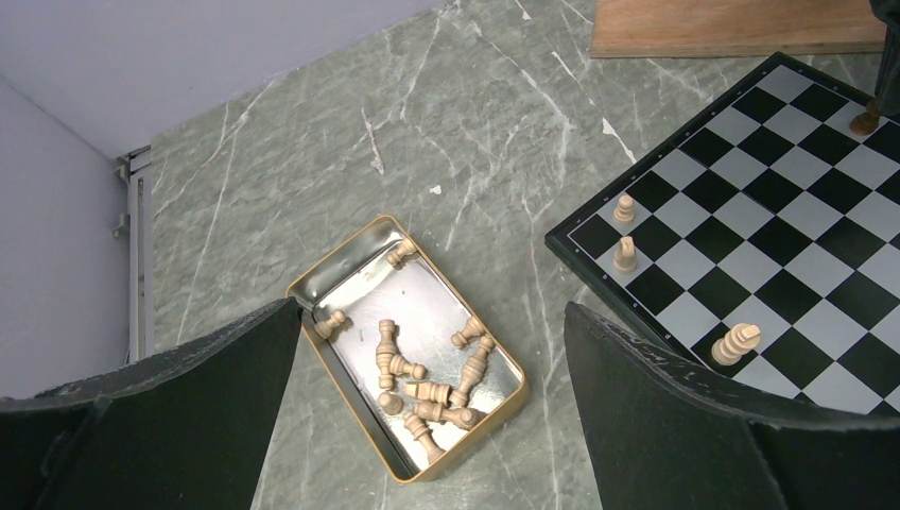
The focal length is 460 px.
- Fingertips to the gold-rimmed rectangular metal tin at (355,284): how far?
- approx 11.6 in
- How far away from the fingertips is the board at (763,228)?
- About 12.8 in from the board at (763,228).
